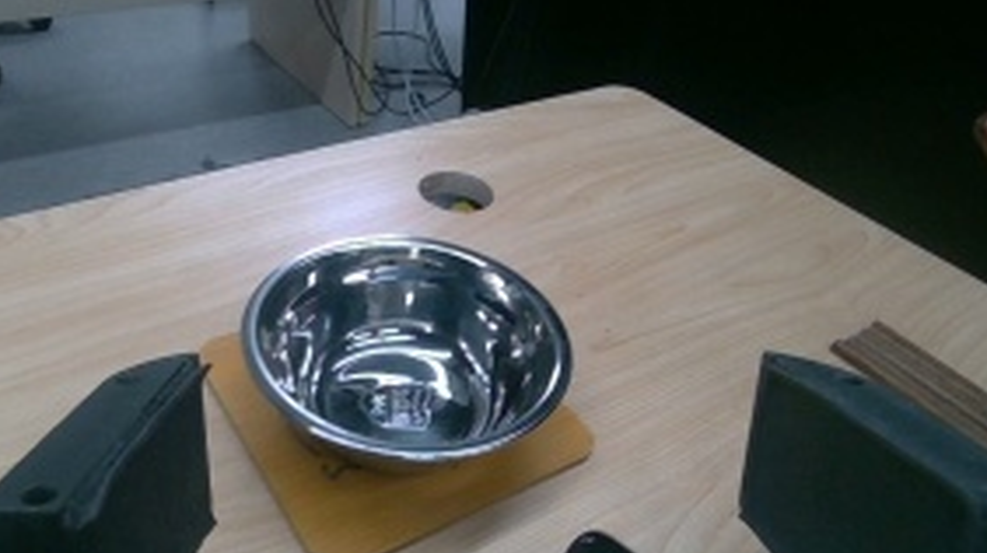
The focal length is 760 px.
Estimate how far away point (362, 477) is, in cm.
31.3
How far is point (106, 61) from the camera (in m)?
1.910
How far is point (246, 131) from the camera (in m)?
1.724
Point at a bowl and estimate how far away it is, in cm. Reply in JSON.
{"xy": [404, 337], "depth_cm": 35.7}
